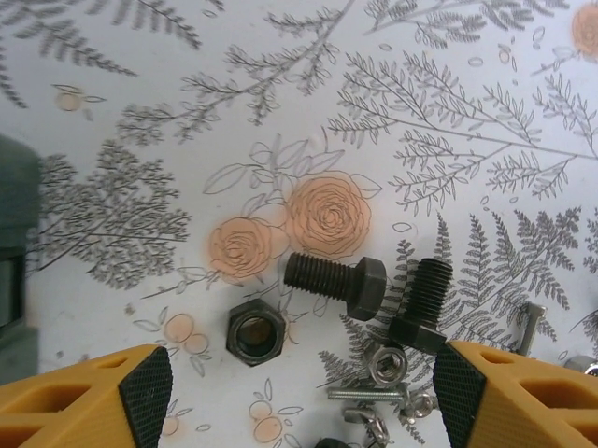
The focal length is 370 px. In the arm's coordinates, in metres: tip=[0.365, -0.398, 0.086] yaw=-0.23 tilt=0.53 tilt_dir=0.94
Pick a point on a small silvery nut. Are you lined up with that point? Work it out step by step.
Small silvery nut: at (385, 366)
Spot straight below the gripper: (271, 315)
Offset right in the picture ≈ 0.055 m
Offset up in the picture ≈ -0.029 m
Picture right, in the arm's axes = (cos(yaw), sin(yaw)) = (cos(-0.23), sin(-0.23)) = (0.974, -0.228)
Picture up, in the arm's axes = (-sin(yaw), cos(yaw)) = (0.228, 0.974)
Move = offset right × picture right + offset up × picture up = 0.055 × (0.974, -0.228) + (-0.029) × (0.228, 0.974) = (0.047, -0.041) m
Target = tip + move = (0.365, -0.398) + (0.047, -0.041) = (0.412, -0.439) m
Distance to move = √(0.047² + (-0.041)²) = 0.062 m
Lined up (within 0.02 m)? 0.062 ≥ 0.02, so no
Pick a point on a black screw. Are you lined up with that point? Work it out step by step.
Black screw: at (334, 281)
Spot straight below the gripper: (271, 315)
Offset right in the picture ≈ 0.025 m
Offset up in the picture ≈ 0.014 m
Picture right, in the arm's axes = (cos(yaw), sin(yaw)) = (cos(-0.23), sin(-0.23)) = (0.974, -0.228)
Picture up, in the arm's axes = (-sin(yaw), cos(yaw)) = (0.228, 0.974)
Move = offset right × picture right + offset up × picture up = 0.025 × (0.974, -0.228) + 0.014 × (0.228, 0.974) = (0.028, 0.008) m
Target = tip + move = (0.365, -0.398) + (0.028, 0.008) = (0.393, -0.390) m
Distance to move = √(0.028² + 0.008²) = 0.029 m
Lined up (within 0.02 m)? 0.029 ≥ 0.02, so no
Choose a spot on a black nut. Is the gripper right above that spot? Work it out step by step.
Black nut: at (255, 333)
Spot straight below the gripper: (271, 315)
Offset right in the picture ≈ -0.006 m
Offset up in the picture ≈ -0.010 m
Picture right, in the arm's axes = (cos(yaw), sin(yaw)) = (cos(-0.23), sin(-0.23)) = (0.974, -0.228)
Picture up, in the arm's axes = (-sin(yaw), cos(yaw)) = (0.228, 0.974)
Move = offset right × picture right + offset up × picture up = -0.006 × (0.974, -0.228) + (-0.010) × (0.228, 0.974) = (-0.008, -0.008) m
Target = tip + move = (0.365, -0.398) + (-0.008, -0.008) = (0.357, -0.406) m
Distance to move = √((-0.008)² + (-0.008)²) = 0.011 m
Lined up (within 0.02 m)? 0.011 < 0.02, so yes
